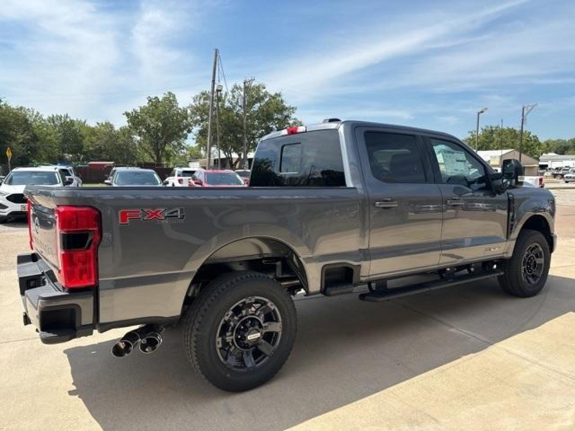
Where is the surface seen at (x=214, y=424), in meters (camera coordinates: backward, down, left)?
(-2.88, 1.35, 0.47)

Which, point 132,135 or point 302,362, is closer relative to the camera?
point 302,362

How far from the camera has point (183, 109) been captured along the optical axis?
2253 inches

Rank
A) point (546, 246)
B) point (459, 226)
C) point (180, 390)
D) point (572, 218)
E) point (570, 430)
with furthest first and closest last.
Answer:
point (572, 218), point (546, 246), point (459, 226), point (180, 390), point (570, 430)

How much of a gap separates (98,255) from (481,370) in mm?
3054

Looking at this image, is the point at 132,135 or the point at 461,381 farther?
the point at 132,135

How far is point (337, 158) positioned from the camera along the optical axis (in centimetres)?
404

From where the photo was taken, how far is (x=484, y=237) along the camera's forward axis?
16.1 ft

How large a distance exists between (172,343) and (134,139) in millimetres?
67331

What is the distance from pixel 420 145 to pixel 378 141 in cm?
60

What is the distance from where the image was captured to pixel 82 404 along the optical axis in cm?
310

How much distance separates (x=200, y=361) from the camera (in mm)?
3029

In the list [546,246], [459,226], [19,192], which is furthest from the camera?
[19,192]

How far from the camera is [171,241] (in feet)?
9.28

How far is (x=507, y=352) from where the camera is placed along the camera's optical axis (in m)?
3.96

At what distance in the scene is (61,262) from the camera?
2580mm

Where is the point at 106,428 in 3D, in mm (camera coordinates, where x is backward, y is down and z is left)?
(-2820, 1349, 1149)

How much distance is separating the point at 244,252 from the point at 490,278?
15.1 feet

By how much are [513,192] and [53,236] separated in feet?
15.8

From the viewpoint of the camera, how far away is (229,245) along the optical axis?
10.7ft

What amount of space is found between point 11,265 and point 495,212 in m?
7.23

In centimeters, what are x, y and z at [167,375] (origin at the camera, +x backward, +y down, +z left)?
(-355, 127, 96)

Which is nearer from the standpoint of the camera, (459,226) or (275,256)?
(275,256)
